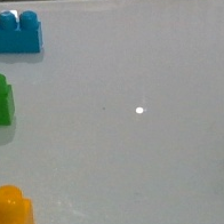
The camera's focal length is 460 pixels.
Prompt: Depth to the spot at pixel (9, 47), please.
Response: approx. 682 mm

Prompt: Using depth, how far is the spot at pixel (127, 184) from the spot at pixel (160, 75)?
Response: approx. 215 mm

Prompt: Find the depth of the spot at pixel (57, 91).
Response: approx. 601 mm

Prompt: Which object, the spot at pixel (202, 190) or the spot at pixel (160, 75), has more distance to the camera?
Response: the spot at pixel (160, 75)

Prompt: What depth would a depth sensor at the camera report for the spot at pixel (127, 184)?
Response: approx. 468 mm

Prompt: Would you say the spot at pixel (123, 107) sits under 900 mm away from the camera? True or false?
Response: true

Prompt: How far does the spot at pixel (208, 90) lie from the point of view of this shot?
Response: approx. 606 mm

